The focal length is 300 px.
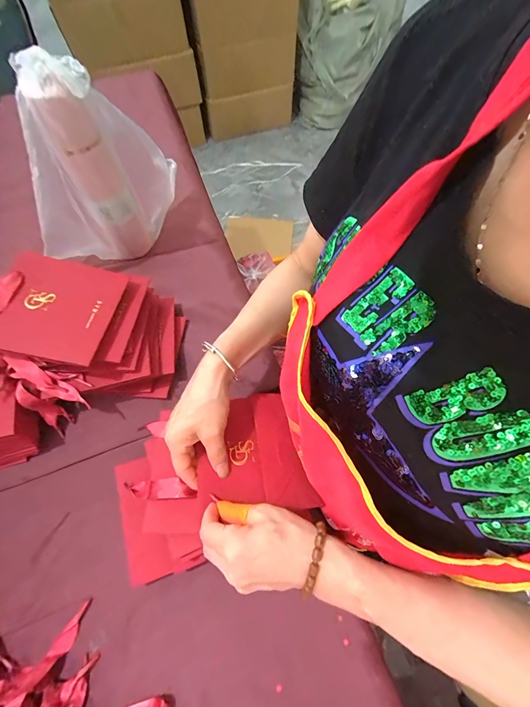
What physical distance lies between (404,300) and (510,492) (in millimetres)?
107

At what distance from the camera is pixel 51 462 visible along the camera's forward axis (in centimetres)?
41.4

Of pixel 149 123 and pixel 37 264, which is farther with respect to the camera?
pixel 149 123

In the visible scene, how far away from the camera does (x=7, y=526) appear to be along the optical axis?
1.289 ft

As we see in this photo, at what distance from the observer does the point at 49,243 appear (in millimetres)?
479

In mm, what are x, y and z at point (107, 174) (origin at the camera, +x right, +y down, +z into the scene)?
(-236, -269, 463)

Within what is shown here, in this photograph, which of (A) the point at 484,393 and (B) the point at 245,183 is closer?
(A) the point at 484,393

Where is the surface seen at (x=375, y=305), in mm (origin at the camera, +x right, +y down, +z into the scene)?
(68, -29, 181)

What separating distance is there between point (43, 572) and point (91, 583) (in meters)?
0.066

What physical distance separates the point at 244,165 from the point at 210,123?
38.9 cm

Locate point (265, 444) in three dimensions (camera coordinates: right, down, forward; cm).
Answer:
(0.2, 11.0, 35.3)

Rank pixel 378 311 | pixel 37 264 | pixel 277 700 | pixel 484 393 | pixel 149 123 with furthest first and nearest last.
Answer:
pixel 149 123, pixel 37 264, pixel 277 700, pixel 378 311, pixel 484 393

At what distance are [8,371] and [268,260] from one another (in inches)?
33.06

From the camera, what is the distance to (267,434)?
1.176 feet

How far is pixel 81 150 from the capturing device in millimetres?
394

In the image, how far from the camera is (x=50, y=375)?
1.279ft

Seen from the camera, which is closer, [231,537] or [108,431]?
[231,537]

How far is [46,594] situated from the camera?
14.04 inches

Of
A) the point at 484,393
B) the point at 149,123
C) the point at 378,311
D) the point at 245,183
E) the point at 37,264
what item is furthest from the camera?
the point at 245,183

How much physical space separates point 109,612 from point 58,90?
1.970ft

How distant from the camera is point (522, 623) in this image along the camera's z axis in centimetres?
18.6

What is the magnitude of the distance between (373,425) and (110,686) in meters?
0.422

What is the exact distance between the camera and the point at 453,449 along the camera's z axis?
0.145 m
